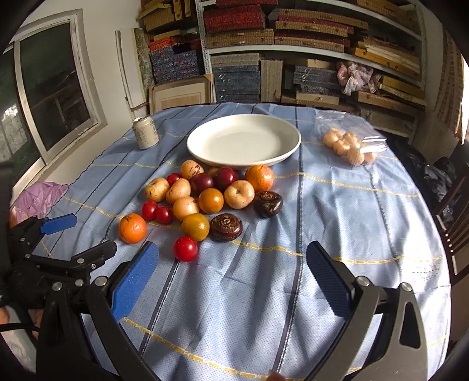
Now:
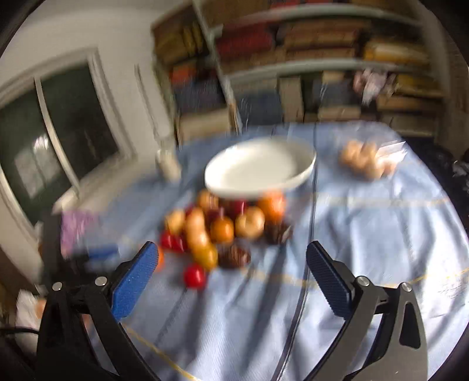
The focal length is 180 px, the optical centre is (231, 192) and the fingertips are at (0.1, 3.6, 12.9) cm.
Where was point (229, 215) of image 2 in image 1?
[218, 186]
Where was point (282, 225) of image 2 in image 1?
[272, 199]
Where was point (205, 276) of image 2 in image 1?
[196, 249]
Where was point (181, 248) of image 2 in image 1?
[166, 219]
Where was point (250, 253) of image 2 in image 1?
[241, 224]
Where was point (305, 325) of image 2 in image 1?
[304, 295]
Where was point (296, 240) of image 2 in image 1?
[285, 213]
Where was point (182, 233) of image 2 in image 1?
[167, 204]
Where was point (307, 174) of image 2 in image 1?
[293, 153]
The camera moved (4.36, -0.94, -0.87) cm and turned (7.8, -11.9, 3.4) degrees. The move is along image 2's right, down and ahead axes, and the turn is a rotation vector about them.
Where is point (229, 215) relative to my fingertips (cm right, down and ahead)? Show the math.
In image 1: (218, 186)
Lens distortion: small
Corrected for the turn = (218, 186) rotated by (-7.8, 11.9, -3.4) degrees = (256, 210)
Shift in x = 256 - 229 = 27 px
Pixels from centre = 256 - 231 = 25 px
Depth = (focal length * move right - pixels from centre * move ahead) / shift = (180 * 4.36 - 25 * (-0.87)) / 27 = (784.8 - (-21.75)) / 27 = 806.55 / 27 = 29.9 cm
Right of the camera = (x - centre x) * depth / focal length = (229 - 231) * 29.9 / 180 = -0.3 cm
Down from the camera = (y - centre y) * depth / focal length = (215 - 192) * 29.9 / 180 = 3.8 cm
From the fingertips = (right, down, depth) - fingertips = (-0.3, 3.8, 29.9) - (0.1, 3.6, 12.9) = (-0.4, 0.2, 17.0) cm
Between the fingers? no
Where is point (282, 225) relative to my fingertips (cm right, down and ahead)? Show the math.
In image 1: (272, 199)
Lens distortion: small
Corrected for the turn = (272, 199) rotated by (-7.8, 11.9, -3.4) degrees = (316, 221)
Shift in x = 316 - 282 = 34 px
Pixels from centre = 316 - 231 = 85 px
Depth = (focal length * move right - pixels from centre * move ahead) / shift = (180 * 4.36 - 85 * (-0.87)) / 34 = (784.8 - (-73.95)) / 34 = 858.75 / 34 = 25.3 cm
Right of the camera ≈ 7.5 cm
Down from the camera ≈ 4.8 cm
From the fingertips = (right, down, depth) - fingertips = (7.5, 4.8, 25.3) - (0.1, 3.6, 12.9) = (7.4, 1.2, 12.4) cm
Between the fingers? no
